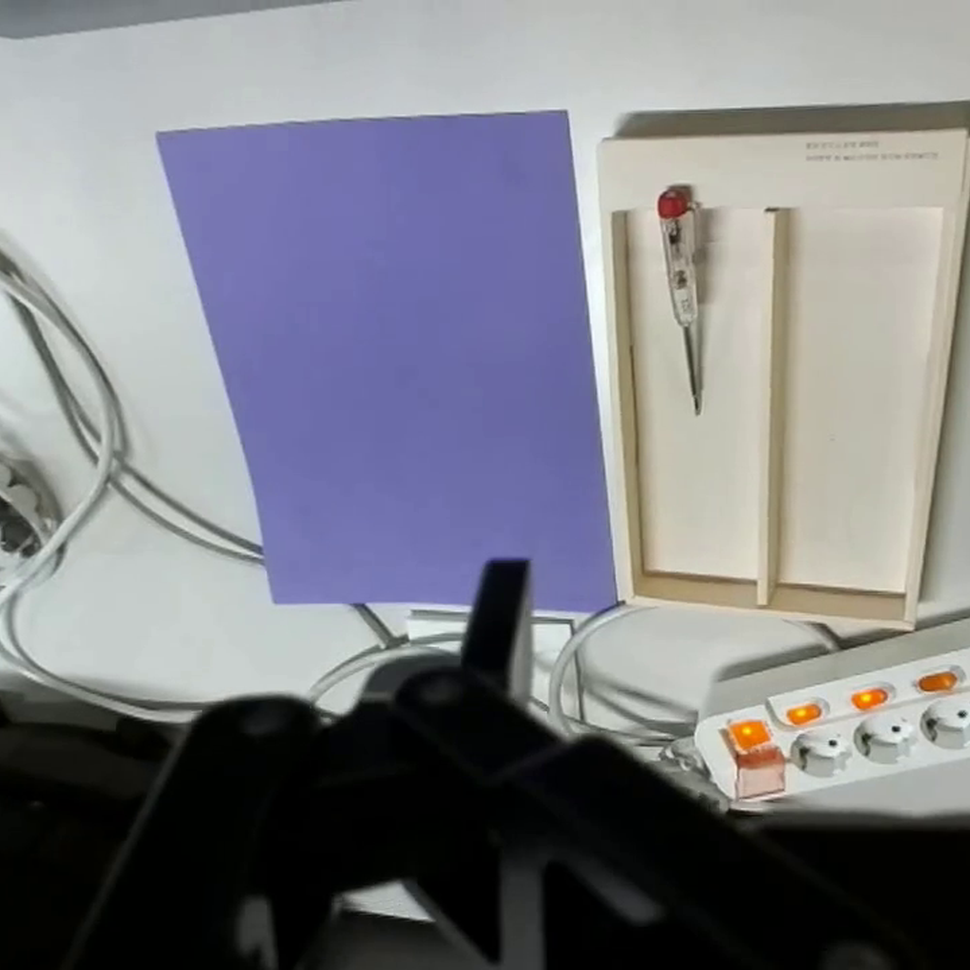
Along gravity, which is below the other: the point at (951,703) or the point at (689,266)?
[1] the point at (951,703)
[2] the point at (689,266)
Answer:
2
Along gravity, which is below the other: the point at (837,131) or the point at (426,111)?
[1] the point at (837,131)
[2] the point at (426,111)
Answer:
2
